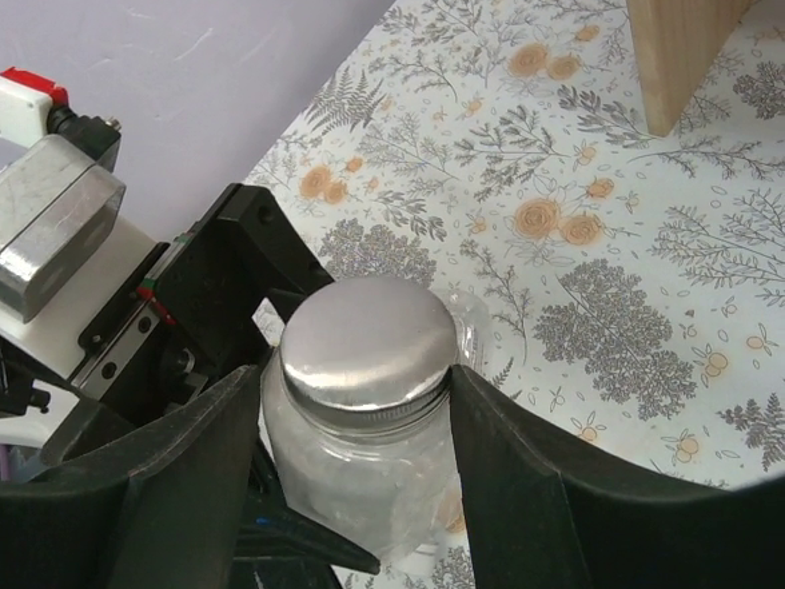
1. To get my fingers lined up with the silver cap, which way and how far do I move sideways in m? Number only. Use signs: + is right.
+0.004
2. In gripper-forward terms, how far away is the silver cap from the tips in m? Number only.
0.007
